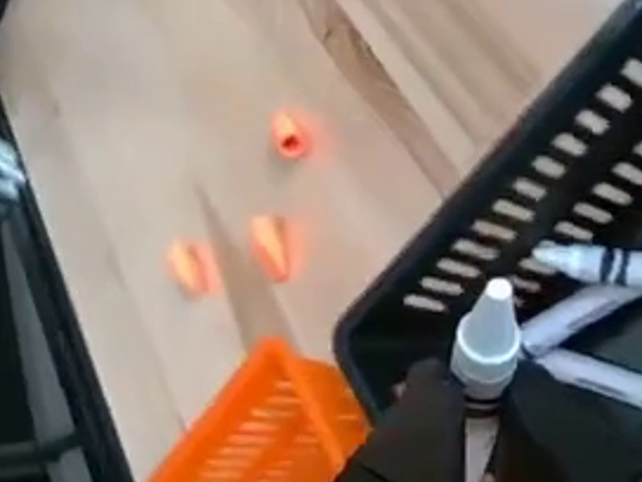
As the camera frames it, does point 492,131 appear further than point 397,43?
No

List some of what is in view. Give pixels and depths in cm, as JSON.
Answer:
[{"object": "basket", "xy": [595, 100], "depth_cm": 15.3}, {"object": "grey crayon", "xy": [480, 341], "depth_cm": 9.8}]

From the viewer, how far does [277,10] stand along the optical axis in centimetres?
30.7

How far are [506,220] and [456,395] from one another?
90 millimetres

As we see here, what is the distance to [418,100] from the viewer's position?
0.25 m

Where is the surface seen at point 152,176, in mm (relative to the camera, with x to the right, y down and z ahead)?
(-77, -30, 369)

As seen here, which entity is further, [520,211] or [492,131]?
[492,131]

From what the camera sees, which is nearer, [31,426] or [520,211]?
[520,211]

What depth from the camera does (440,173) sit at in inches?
9.51

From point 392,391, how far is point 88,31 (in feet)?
1.02

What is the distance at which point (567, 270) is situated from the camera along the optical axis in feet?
0.59

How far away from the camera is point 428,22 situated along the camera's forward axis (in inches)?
9.79

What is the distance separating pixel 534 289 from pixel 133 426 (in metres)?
0.24

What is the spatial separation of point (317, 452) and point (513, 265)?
10.9 centimetres

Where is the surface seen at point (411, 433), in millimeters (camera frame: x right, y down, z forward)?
(10, 20, 80)

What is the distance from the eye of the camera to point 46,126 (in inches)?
17.93

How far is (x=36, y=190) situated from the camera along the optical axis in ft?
1.51

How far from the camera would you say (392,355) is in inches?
7.64
